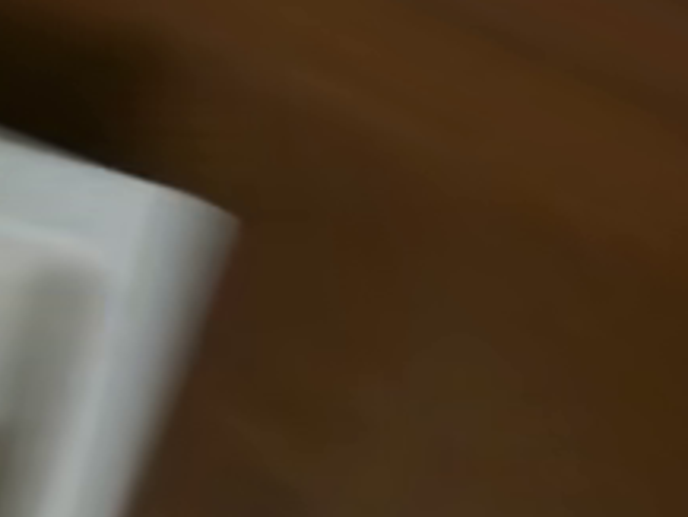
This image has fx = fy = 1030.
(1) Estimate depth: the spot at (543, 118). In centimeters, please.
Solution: 31.6 cm
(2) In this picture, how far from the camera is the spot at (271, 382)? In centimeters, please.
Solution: 29.4 cm
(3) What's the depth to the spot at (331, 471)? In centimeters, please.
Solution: 29.5 cm
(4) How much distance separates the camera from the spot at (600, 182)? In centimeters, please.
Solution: 31.8 cm
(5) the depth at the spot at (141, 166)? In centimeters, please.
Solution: 29.1 cm
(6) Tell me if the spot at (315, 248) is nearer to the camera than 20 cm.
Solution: No
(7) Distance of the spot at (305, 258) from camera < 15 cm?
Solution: No
